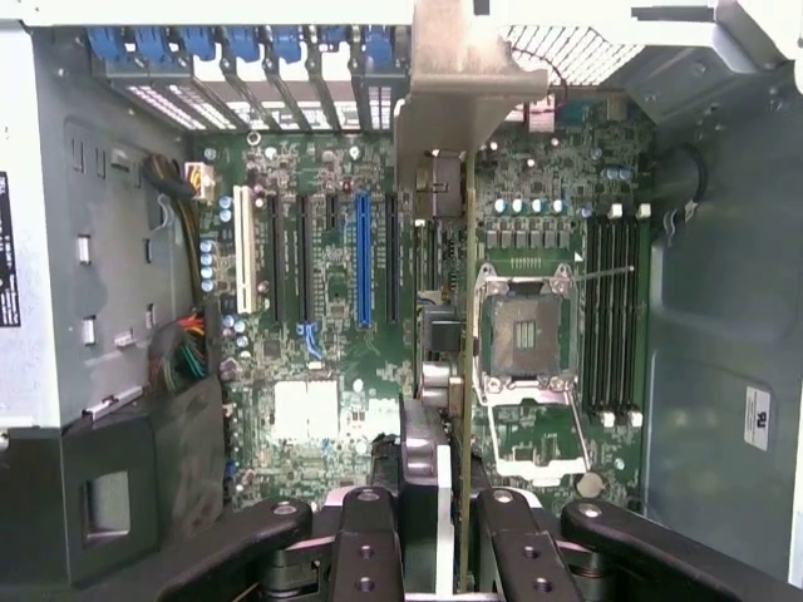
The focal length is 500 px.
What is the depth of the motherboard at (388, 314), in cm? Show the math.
Physical size ≈ 30.4 cm
Opposite edges: (220, 321), (645, 304)
Size in the image = sqrt((645 - 220)^2 + (321 - 304)^2) = 425 px
Depth = focal length * physical size / size in the image = 500 * 30.4 / 425 = 35.8 cm
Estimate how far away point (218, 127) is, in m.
0.32
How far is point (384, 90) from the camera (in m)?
0.26
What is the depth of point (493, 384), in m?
0.35
